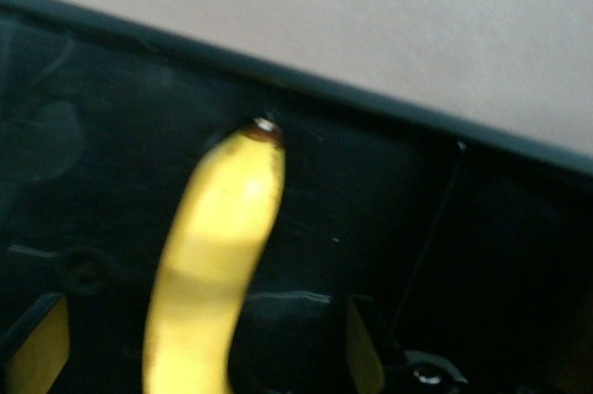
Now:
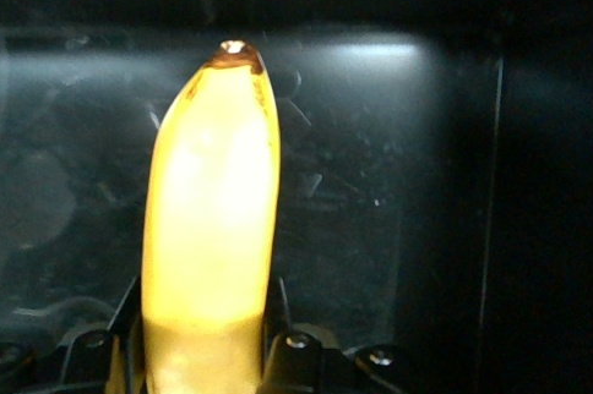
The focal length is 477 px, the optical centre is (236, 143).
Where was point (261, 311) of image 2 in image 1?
moved
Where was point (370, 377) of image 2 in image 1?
on the gripper
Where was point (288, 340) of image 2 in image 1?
on the gripper
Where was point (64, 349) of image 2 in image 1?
on the gripper
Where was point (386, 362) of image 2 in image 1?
on the gripper
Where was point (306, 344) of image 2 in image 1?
on the gripper
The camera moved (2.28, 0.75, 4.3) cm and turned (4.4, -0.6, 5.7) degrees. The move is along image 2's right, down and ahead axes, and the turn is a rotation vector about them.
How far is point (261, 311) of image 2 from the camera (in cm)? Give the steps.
Same point in image 1: it moved, so can't triangulate
Estimated depth ≈ 13.2 cm
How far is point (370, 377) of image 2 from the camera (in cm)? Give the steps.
Same point in image 1: it moves with the camera, so can't triangulate
Estimated depth ≈ 10.5 cm
